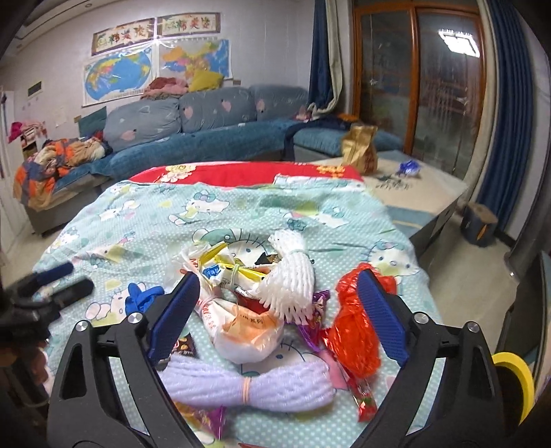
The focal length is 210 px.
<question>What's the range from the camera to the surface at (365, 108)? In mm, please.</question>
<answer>2294 mm</answer>
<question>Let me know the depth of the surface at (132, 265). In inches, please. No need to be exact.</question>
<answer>11 in</answer>
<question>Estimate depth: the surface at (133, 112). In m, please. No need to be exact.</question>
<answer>1.80 m</answer>
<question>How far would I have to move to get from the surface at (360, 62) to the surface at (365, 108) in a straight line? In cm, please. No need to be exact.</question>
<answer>64 cm</answer>
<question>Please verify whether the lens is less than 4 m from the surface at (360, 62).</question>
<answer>yes</answer>
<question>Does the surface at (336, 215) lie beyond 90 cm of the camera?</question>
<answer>no</answer>
